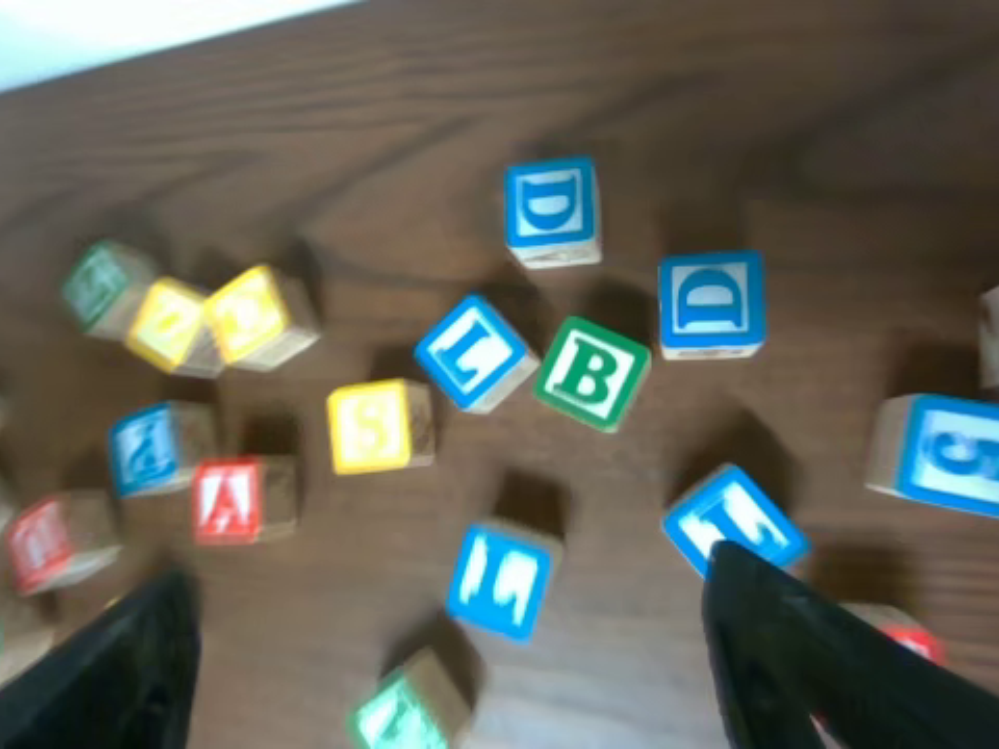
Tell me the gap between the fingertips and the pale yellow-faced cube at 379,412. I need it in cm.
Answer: 15.3 cm
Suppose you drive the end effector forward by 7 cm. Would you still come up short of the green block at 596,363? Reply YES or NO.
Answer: YES
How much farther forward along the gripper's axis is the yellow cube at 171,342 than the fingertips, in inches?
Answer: 7.4 in
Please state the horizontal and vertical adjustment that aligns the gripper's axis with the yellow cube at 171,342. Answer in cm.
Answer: 10.9 cm to the left, then 3.5 cm down
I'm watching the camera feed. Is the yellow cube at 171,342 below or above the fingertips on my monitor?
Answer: above
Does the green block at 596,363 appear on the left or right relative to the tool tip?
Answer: right
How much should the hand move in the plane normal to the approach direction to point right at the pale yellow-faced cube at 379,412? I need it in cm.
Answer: 1.9 cm to the left, then 4.5 cm down
